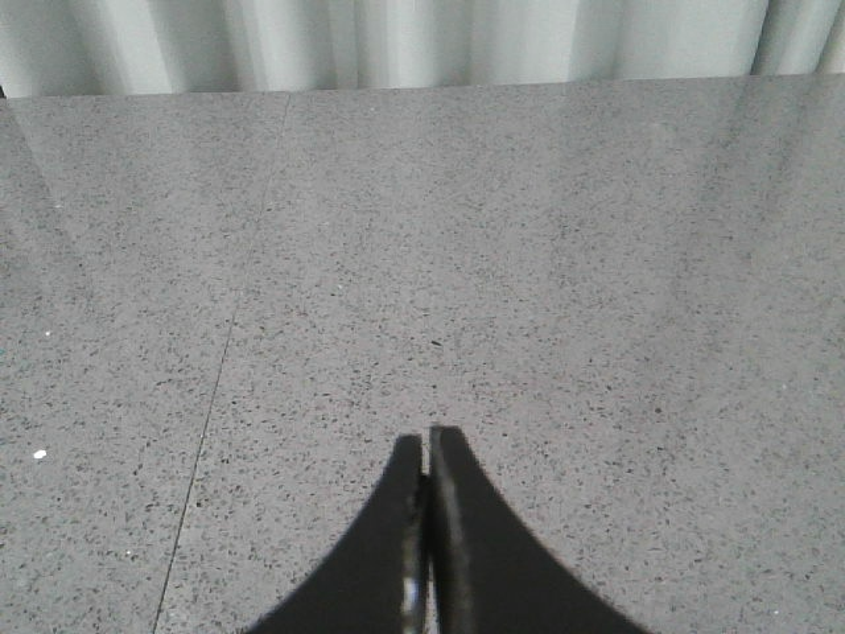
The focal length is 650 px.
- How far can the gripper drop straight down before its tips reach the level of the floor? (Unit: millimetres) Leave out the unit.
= 173
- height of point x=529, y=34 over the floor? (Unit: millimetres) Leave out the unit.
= 46
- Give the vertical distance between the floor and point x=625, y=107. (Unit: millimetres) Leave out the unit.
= 0
